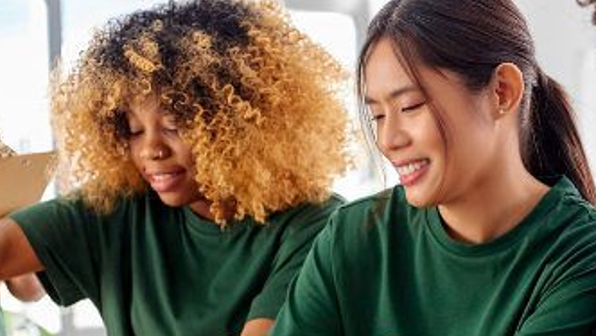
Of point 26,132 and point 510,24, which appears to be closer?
point 510,24

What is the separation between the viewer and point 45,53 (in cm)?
443

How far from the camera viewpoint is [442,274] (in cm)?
159

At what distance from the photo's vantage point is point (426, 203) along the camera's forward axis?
156 centimetres

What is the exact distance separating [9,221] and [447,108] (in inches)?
35.2

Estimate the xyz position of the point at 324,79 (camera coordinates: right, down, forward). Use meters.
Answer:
(0.05, -0.15, 2.03)

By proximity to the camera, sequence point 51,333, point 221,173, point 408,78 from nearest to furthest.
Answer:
point 408,78 < point 221,173 < point 51,333

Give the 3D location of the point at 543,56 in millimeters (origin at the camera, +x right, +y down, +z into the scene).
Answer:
(989, -447, 4747)

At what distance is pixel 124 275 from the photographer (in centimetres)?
202

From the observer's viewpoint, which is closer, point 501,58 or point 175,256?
point 501,58

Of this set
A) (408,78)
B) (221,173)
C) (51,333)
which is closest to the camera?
(408,78)

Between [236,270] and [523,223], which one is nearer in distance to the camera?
[523,223]

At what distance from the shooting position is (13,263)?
2050 millimetres

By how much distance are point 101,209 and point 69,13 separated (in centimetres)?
255

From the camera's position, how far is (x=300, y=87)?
200cm

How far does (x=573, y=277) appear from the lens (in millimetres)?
1486

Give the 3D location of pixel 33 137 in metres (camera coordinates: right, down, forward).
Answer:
(-0.99, -0.11, 4.41)

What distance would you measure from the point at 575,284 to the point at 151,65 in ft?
2.60

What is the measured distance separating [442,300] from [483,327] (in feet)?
0.27

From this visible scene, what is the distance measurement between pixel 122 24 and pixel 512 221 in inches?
32.1

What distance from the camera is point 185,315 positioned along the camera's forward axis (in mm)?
1923

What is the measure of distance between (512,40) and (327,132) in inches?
19.3

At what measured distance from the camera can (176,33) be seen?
197 cm
